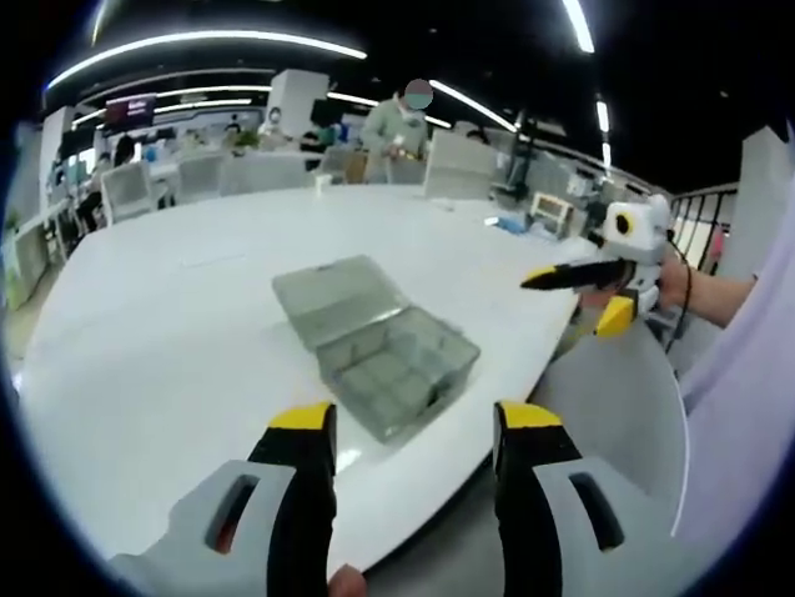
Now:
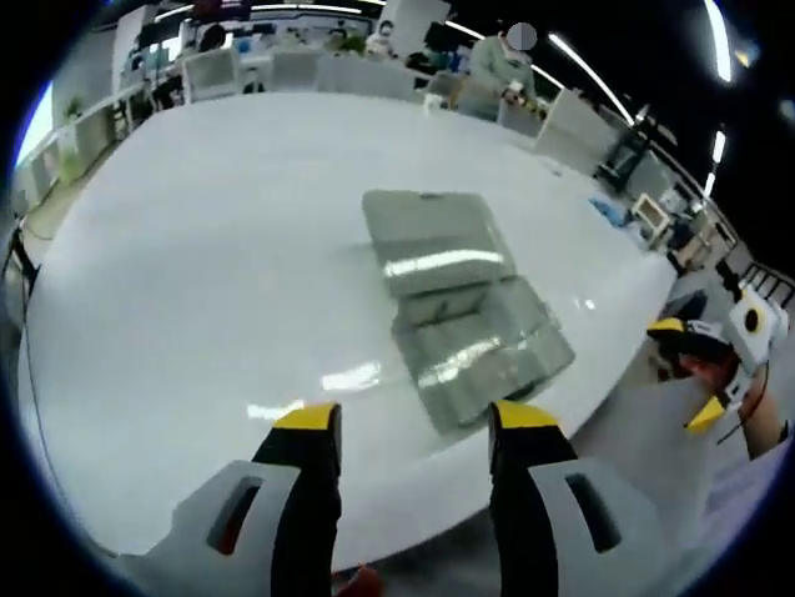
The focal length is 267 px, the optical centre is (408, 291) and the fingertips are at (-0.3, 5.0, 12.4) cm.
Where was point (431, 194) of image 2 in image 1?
[323, 266]
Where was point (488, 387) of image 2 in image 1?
[414, 400]
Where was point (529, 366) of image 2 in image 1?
[444, 371]
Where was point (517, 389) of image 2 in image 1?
[434, 389]
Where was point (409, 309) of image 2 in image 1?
[328, 357]
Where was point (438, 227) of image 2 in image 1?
[338, 289]
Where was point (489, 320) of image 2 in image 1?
[400, 349]
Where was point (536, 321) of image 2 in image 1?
[439, 337]
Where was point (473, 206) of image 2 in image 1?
[361, 265]
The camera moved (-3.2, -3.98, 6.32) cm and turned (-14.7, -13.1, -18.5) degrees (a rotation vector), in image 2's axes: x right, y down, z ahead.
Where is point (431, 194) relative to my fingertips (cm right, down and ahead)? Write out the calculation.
In image 1: (323, 266)
Lens distortion: too large to triangulate
Depth by eye ≈ 29.8 cm
Right of the camera ≈ 2.6 cm
Down from the camera ≈ -11.4 cm
From the fingertips = (right, down, depth) - fingertips = (2.6, -11.4, 29.8) - (-0.3, 5.0, 12.4) = (2.9, -16.4, 17.4) cm
Is that point where the fingertips would close? no
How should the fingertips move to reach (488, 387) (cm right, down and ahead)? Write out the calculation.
In image 1: (414, 400)
Lens distortion: small
Without the rotation = (414, 400) rotated by (14.7, 13.1, 18.5) degrees = (450, 334)
Parallax in y = 334 - 387 = -53 px
Pixels from centre = 334 - 291 = 43 px
Depth = (focal length * move down - pixels from centre * move ahead) / parallax = (267 * (-3.98) - 43 * 6.32) / (-53) = (-1062.66 - 271.76) / (-53) = -1334.42 / (-53) = 25.2 cm
Right of the camera ≈ 8.1 cm
Down from the camera ≈ 9.8 cm
From the fingertips = (right, down, depth) - fingertips = (8.1, 9.8, 25.2) - (-0.3, 5.0, 12.4) = (8.4, 4.8, 12.8) cm
Is that point where the fingertips would close? no
